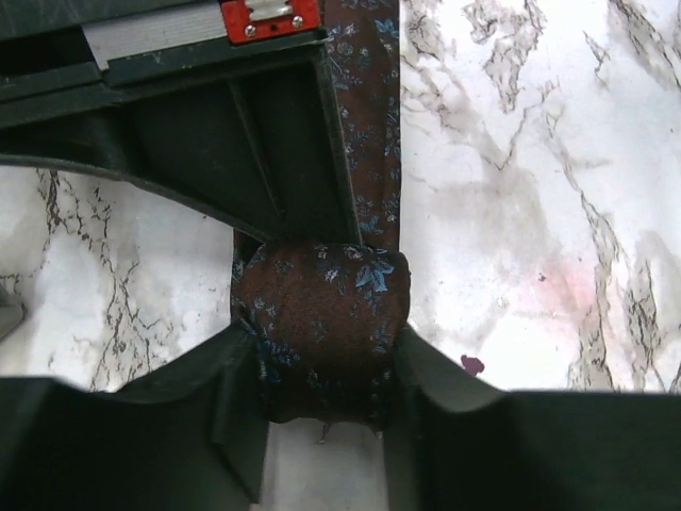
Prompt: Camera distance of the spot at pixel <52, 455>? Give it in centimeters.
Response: 4.0

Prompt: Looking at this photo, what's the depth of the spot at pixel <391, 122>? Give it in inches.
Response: 6.9

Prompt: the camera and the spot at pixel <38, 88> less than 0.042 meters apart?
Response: No

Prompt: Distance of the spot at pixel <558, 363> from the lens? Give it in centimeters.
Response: 16.6

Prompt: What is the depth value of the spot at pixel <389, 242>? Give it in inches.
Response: 6.3

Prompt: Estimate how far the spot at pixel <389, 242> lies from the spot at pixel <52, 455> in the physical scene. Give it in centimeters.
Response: 13.0

